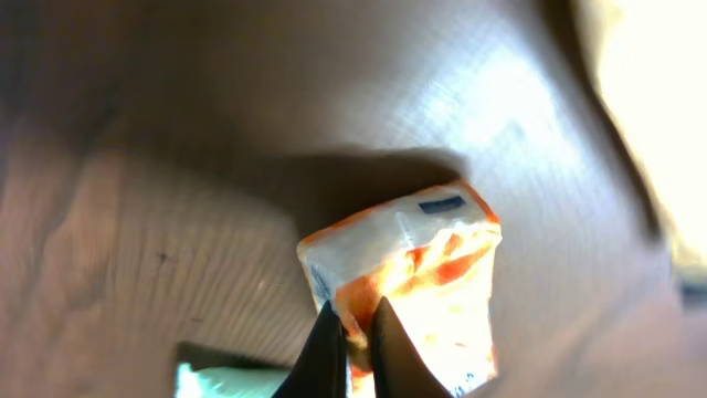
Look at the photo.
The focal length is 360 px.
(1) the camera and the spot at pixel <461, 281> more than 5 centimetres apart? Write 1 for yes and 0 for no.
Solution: 1
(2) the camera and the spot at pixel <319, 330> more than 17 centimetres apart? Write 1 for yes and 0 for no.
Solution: 0
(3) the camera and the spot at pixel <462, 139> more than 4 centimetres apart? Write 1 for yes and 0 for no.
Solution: 1
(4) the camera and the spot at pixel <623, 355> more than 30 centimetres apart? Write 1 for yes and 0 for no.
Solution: 0
